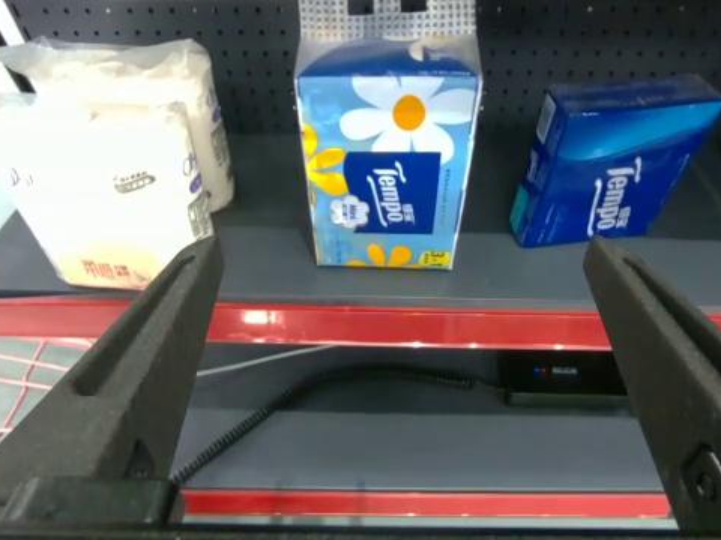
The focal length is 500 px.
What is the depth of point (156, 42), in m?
0.572
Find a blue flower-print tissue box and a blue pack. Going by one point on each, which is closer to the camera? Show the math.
Blue flower-print tissue box: pixel (386, 90), depth ~ 35.3 cm
Blue pack: pixel (621, 132), depth ~ 41.5 cm
Comparison: 35.3 < 41.5
Answer: blue flower-print tissue box
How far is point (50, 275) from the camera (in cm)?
49.2
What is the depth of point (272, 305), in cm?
46.6
